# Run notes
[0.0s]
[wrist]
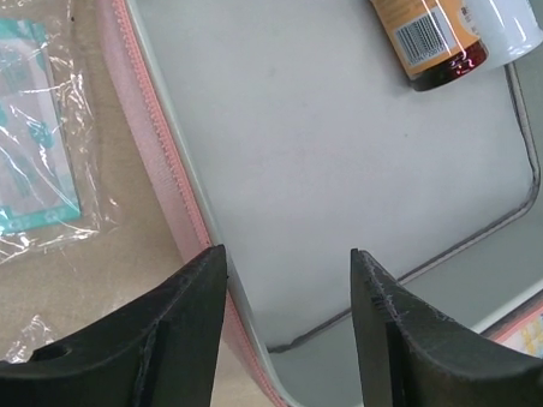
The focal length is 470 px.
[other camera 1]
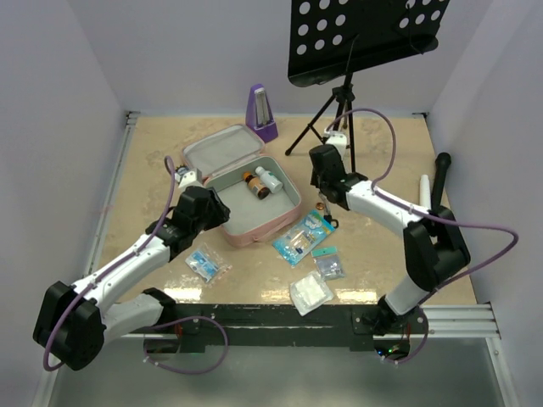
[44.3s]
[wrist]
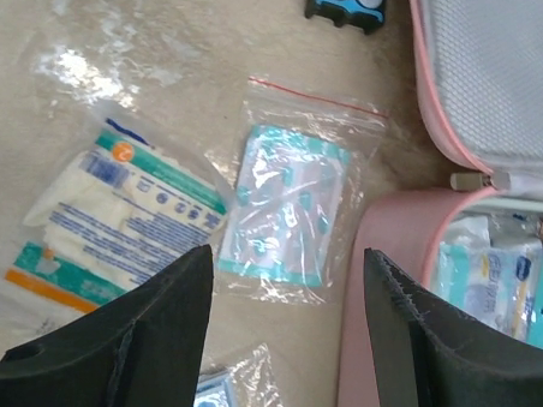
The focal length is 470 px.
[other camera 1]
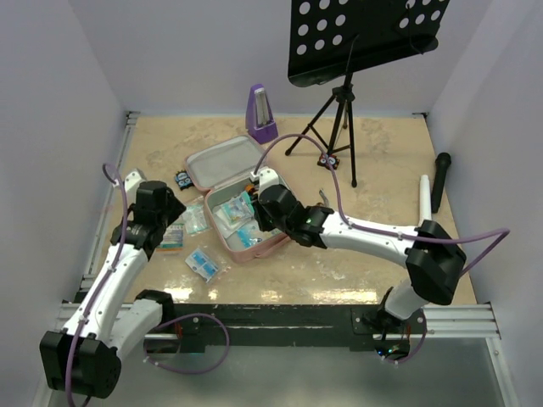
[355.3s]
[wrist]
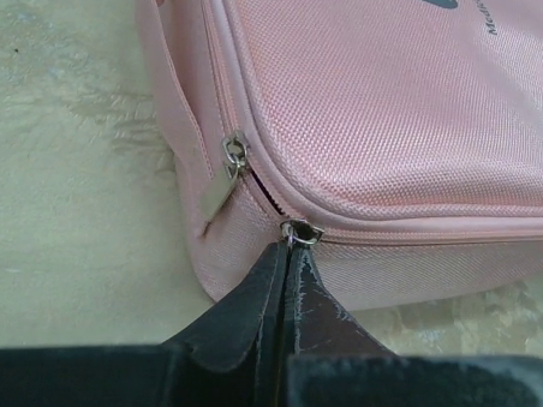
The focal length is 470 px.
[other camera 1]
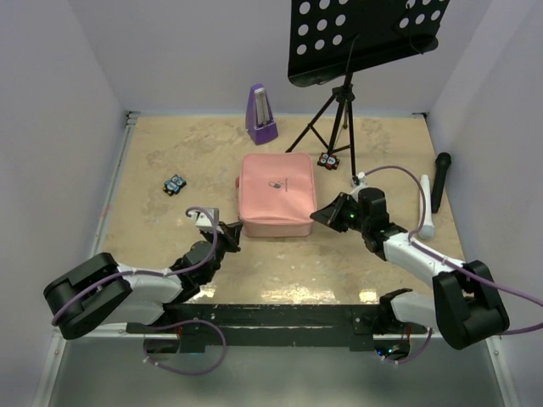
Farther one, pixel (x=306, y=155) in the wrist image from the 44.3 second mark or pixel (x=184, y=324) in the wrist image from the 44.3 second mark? Pixel (x=306, y=155) in the wrist image from the 44.3 second mark.
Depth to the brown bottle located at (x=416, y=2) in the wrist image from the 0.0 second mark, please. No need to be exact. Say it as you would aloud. Twenty-three centimetres.
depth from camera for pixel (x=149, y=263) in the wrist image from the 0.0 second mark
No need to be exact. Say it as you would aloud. Twenty-three centimetres.
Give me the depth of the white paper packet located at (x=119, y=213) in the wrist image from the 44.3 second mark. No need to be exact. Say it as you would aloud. Twenty-five centimetres.
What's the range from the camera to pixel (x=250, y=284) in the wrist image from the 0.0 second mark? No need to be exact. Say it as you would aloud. Twenty-five centimetres.
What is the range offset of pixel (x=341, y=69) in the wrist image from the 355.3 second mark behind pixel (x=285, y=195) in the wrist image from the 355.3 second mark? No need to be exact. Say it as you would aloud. Three centimetres.
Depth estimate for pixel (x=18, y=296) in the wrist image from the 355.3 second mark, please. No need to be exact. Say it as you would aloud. Twenty centimetres.
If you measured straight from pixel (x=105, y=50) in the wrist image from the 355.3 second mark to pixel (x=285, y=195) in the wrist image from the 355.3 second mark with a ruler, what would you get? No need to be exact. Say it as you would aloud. Eighteen centimetres.
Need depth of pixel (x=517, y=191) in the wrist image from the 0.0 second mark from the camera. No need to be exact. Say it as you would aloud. Thirty-one centimetres.
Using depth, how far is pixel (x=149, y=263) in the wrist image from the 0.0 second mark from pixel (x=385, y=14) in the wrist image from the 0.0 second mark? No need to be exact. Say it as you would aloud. Eighteen centimetres.
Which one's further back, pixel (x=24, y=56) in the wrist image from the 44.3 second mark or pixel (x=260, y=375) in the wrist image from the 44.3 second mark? Pixel (x=260, y=375) in the wrist image from the 44.3 second mark.
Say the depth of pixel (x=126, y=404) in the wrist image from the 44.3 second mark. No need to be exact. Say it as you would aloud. Eight centimetres.
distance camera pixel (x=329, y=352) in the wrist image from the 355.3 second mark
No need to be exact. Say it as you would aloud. Seven centimetres.
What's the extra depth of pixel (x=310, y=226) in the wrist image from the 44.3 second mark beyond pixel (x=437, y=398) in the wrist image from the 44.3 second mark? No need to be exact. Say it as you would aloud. Twenty-two centimetres.
